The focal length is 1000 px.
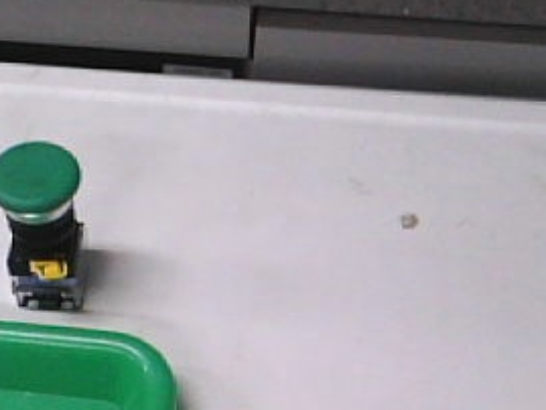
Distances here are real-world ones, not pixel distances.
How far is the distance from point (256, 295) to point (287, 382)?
0.047 m

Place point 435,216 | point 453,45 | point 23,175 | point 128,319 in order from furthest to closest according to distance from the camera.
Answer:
point 453,45 > point 435,216 > point 128,319 > point 23,175

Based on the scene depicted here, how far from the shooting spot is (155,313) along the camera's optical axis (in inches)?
17.71

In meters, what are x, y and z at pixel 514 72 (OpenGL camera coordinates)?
(0.128, 0.071, -0.551)

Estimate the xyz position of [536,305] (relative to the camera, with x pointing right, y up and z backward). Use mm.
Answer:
(120, -46, -470)

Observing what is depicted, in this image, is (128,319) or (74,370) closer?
(74,370)

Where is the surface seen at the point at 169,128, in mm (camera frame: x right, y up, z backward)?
(-55, 40, -527)

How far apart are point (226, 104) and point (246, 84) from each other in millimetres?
19

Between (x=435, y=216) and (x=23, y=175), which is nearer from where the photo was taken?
(x=23, y=175)

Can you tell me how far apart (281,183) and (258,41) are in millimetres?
88

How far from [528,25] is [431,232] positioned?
0.397ft

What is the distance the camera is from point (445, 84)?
0.559m

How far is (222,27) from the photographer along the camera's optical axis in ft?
1.774

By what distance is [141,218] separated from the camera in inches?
19.12

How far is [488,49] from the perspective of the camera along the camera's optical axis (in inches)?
21.28

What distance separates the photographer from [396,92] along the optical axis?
55.5 centimetres

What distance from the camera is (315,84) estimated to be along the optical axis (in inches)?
22.21

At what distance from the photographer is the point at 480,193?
1.679 feet

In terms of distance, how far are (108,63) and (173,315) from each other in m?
0.179

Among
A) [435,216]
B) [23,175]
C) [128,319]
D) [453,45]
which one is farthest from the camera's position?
[453,45]

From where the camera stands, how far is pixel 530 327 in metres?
0.461

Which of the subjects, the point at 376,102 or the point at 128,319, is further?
the point at 376,102

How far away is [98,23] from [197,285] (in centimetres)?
16.9
